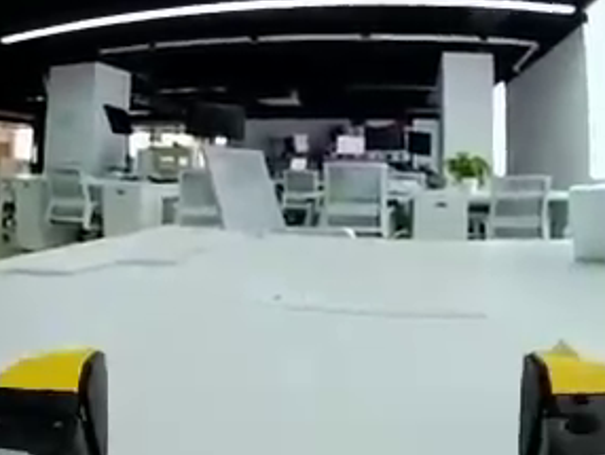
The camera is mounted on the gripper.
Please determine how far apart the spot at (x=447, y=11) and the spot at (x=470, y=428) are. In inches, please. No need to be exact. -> My estimate is 189 in.
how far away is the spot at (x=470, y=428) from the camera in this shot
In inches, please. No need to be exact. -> About 10 in from the camera.
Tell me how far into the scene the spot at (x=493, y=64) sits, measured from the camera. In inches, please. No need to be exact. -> Depth: 204 in.
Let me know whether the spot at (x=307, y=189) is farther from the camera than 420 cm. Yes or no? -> yes
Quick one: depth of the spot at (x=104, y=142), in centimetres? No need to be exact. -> About 541 cm from the camera.
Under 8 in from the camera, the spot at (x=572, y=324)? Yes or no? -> no
